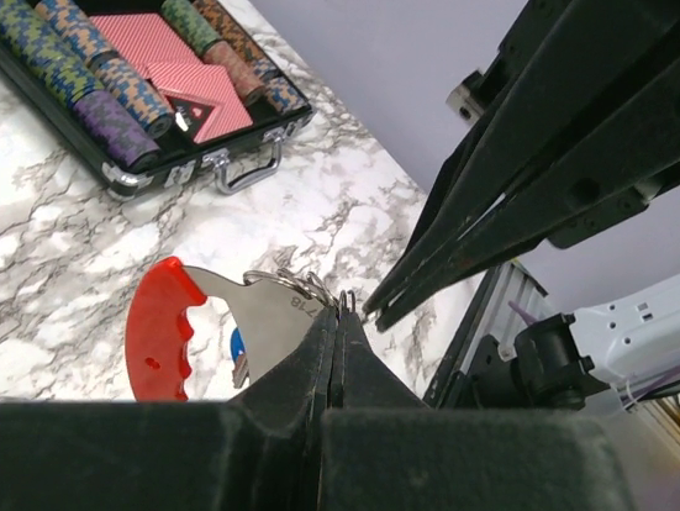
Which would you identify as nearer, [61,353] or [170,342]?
[170,342]

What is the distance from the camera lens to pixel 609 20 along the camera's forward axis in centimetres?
11.0

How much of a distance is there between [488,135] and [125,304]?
31.9 cm

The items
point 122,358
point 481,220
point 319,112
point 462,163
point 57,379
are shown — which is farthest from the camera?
point 319,112

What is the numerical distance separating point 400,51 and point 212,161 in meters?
0.384

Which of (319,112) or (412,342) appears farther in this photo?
(319,112)

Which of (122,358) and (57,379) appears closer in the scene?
(57,379)

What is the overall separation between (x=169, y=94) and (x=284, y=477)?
501mm

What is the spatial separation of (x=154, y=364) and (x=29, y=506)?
19.0cm

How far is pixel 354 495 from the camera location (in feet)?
0.098

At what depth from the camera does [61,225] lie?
377 mm

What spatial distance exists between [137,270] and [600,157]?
35.6cm

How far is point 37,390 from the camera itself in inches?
12.14

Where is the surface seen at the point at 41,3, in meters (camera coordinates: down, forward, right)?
(-0.221, 0.433, -0.261)

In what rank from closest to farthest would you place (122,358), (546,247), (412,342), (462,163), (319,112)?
(462,163) → (122,358) → (412,342) → (319,112) → (546,247)

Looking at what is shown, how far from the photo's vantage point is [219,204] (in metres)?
0.482

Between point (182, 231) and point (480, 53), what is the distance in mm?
471

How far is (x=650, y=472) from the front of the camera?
0.684m

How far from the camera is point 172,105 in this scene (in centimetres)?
48.5

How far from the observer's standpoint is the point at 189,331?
19.4cm

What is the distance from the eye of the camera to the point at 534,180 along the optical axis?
0.137 metres

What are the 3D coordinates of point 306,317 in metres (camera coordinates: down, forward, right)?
(0.021, 0.161, -0.011)

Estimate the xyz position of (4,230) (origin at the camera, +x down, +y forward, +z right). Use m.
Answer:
(-0.018, 0.350, -0.238)
